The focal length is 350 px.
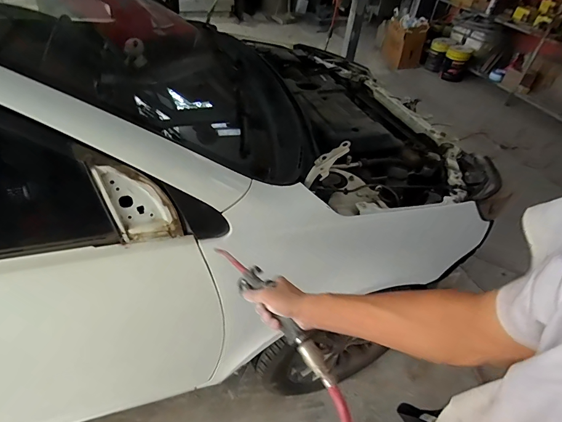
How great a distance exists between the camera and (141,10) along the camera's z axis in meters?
1.514

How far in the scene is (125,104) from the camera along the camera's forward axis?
1.074m

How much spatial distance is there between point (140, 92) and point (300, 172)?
620 mm

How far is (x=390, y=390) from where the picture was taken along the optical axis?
1.423 m

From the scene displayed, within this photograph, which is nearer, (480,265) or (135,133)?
(135,133)

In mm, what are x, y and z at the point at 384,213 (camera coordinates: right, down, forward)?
(269, 5, 937)

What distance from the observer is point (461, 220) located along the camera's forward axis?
1.058 metres

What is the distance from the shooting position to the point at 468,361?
43.1 cm

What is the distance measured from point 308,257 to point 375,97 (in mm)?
1159

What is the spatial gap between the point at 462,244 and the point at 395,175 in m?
0.282

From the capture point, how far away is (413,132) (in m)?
1.533

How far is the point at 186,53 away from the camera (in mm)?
1270

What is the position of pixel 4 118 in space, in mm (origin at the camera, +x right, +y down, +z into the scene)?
(-451, -151, 543)

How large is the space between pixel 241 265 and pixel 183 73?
1.000m

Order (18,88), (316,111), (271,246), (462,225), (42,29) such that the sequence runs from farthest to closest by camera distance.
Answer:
(42,29)
(316,111)
(462,225)
(271,246)
(18,88)

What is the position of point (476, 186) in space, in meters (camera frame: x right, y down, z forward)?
(0.643, -0.084, 1.192)

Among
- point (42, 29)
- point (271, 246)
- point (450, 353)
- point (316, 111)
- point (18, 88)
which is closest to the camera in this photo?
point (450, 353)

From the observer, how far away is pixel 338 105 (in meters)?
1.358

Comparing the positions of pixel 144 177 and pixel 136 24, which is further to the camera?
pixel 136 24

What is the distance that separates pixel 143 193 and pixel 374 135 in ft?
2.739

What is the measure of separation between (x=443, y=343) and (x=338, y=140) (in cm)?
82.0

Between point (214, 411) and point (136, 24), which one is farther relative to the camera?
point (136, 24)

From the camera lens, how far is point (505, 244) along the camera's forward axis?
182.9cm
